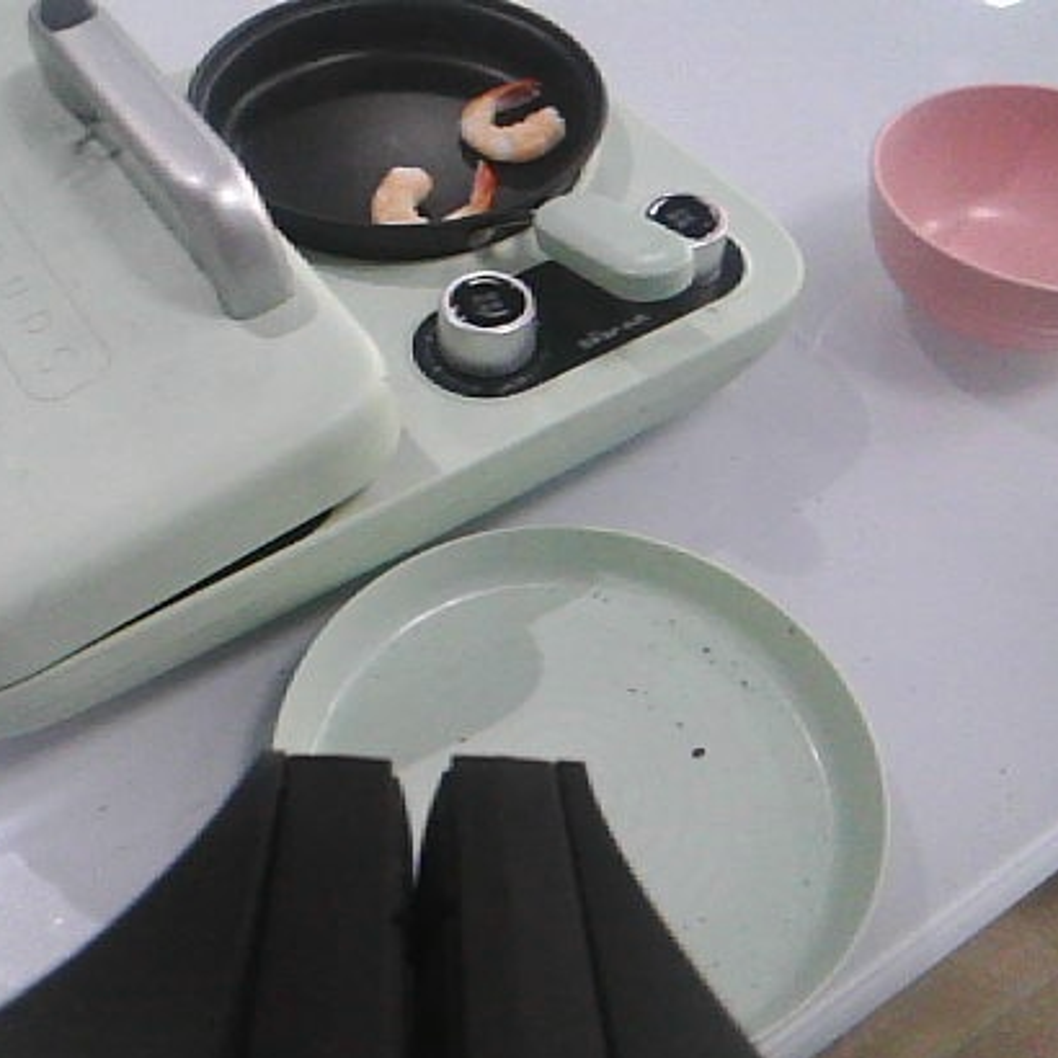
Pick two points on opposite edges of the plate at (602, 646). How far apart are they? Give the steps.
Actual size ≈ 18.0 cm
Edges: (374, 581), (877, 887)
Size in pixels = √((877 - 374)² + (887 - 581)²) = 589 px
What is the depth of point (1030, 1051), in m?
1.122
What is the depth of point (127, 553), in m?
0.348
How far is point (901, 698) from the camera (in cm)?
42.3
